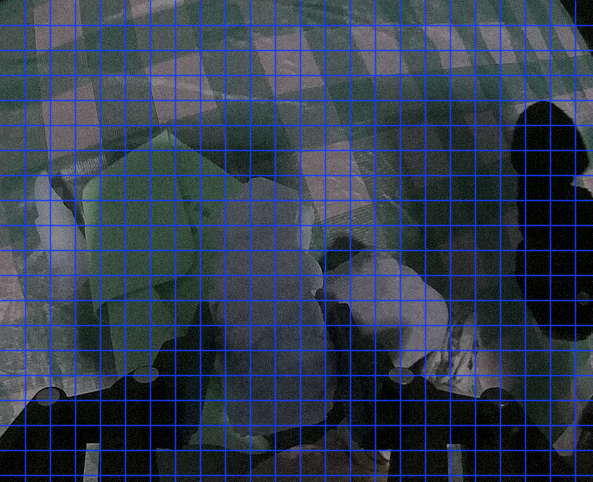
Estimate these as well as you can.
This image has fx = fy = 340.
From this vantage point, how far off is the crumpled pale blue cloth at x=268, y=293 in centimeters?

About 10.5 cm

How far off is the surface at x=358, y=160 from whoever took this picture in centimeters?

About 16.9 cm

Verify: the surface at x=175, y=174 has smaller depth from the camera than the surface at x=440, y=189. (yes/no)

Yes

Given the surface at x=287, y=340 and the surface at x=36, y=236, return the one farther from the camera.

The surface at x=36, y=236

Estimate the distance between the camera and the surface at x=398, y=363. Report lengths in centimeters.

About 12.4 cm

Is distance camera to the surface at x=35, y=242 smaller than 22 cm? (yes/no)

Yes

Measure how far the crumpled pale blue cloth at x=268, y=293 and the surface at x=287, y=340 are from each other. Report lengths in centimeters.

About 1.7 cm

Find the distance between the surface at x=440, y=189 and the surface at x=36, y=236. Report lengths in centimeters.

About 21.2 cm

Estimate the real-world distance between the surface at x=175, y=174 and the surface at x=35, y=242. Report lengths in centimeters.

About 7.6 cm

